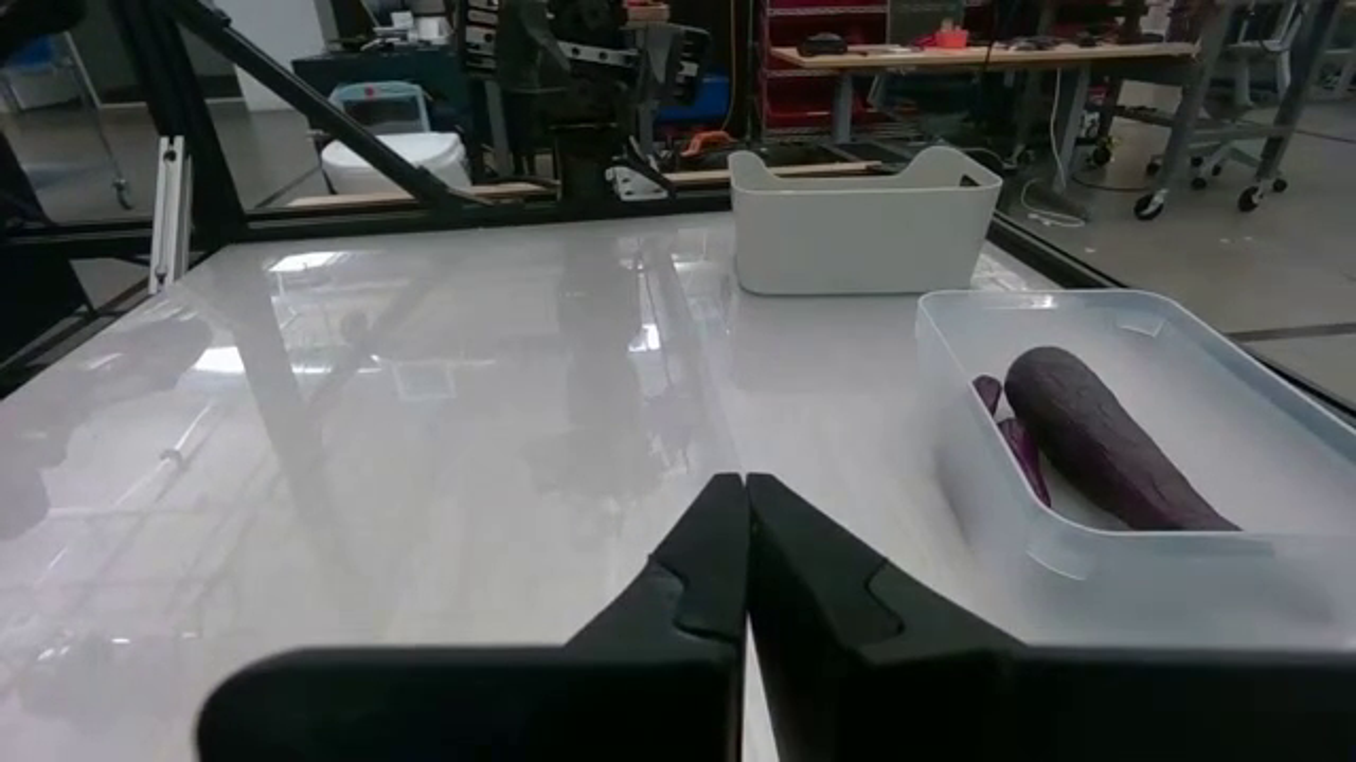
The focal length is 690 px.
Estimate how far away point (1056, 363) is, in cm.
33.1
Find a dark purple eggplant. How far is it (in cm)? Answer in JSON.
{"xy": [1094, 443], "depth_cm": 29.7}
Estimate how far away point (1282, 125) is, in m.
3.324
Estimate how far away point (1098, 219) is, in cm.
332.1
